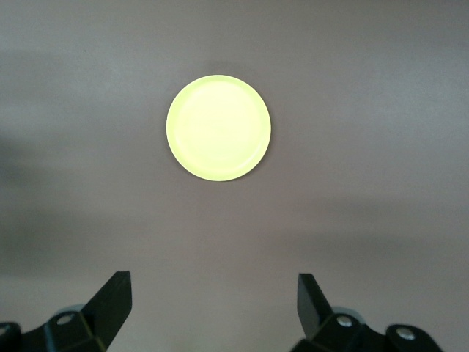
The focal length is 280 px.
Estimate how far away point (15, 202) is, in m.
0.555
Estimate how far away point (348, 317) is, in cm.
10.5
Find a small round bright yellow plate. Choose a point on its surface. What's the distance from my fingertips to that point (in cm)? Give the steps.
Where the fingertips would meet: at (217, 280), depth ≈ 16.4 cm
Small round bright yellow plate: at (218, 120), depth ≈ 51.1 cm
Forward = object depth - fingertip depth = 51.1 - 16.4 = 34.7 cm
Right of the fingertips ≈ -2.1 cm
Down from the fingertips ≈ -16.1 cm
Distance = sqrt(forward^2 + right^2 + down^2) = sqrt(34.7^2 + (-2.1)^2 + (-16.1)^2) = 38.3 cm
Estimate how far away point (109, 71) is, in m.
0.509
